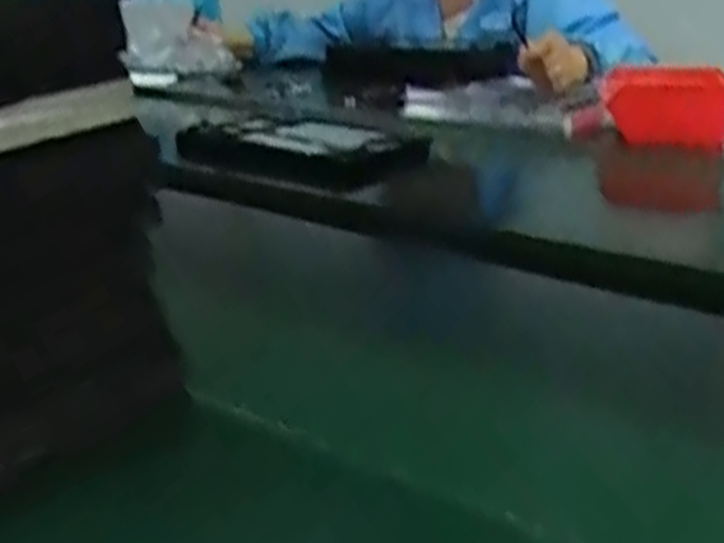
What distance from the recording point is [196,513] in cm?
51.2

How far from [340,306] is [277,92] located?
678 mm

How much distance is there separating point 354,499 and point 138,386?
0.575 feet

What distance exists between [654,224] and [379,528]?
631 mm

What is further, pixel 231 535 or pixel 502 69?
pixel 502 69

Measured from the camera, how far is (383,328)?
2.799ft

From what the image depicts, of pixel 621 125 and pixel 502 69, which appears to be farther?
pixel 502 69

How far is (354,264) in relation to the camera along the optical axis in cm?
82.5

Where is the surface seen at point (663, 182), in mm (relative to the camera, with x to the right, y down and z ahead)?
(317, -93, 1066)

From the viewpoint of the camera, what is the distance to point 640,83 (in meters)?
1.031

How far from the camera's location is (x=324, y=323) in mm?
832

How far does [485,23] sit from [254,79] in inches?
14.07

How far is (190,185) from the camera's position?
2.677ft

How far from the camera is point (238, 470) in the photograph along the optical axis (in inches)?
19.88

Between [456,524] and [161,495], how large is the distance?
18.0 centimetres

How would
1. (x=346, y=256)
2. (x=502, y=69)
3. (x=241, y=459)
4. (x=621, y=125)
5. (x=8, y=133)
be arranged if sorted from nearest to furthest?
(x=8, y=133) < (x=241, y=459) < (x=346, y=256) < (x=621, y=125) < (x=502, y=69)

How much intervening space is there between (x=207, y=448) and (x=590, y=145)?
2.491 ft

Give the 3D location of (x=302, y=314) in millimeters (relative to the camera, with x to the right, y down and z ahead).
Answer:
(-49, 35, 820)

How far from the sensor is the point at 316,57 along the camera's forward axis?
1.566 metres

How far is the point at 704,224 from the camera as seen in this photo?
1070mm

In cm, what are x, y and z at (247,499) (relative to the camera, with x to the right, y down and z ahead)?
(-5.9, 11.8, 51.8)

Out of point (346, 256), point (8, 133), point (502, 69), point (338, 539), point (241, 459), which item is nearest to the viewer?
point (8, 133)

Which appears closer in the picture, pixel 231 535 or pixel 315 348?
pixel 231 535
